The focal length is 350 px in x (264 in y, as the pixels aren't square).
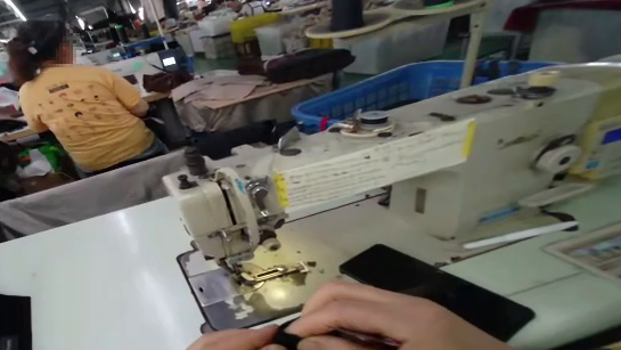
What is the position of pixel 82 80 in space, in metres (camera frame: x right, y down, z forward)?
(-0.830, -0.487, 1.170)

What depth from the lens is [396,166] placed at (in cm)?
41.5

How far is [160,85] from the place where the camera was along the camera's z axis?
1774 millimetres

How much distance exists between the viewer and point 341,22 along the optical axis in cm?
64.8

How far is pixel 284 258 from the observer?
1.657 ft

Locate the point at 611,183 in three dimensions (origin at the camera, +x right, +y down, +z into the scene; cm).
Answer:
(38.1, 2.1, 65.8)

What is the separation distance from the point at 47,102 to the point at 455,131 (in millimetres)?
1377

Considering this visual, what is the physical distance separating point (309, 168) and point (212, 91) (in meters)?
1.330

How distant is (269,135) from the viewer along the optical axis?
1185 mm

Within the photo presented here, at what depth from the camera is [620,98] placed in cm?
52.0

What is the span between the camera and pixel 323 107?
138.4 centimetres

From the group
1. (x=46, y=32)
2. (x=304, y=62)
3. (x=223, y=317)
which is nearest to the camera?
(x=223, y=317)

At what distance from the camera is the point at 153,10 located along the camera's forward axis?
1910 mm

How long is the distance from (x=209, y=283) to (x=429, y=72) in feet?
5.008

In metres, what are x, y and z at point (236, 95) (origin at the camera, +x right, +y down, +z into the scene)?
(-0.306, -0.435, 1.485)

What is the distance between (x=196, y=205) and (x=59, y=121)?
4.204ft

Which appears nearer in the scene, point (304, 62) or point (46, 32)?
point (46, 32)

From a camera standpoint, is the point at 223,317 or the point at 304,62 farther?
the point at 304,62

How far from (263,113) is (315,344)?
153.2 cm

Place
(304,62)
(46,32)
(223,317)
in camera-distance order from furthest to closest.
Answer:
(304,62) > (46,32) > (223,317)

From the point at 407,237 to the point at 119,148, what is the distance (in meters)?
1.239

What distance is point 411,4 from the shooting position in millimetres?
711
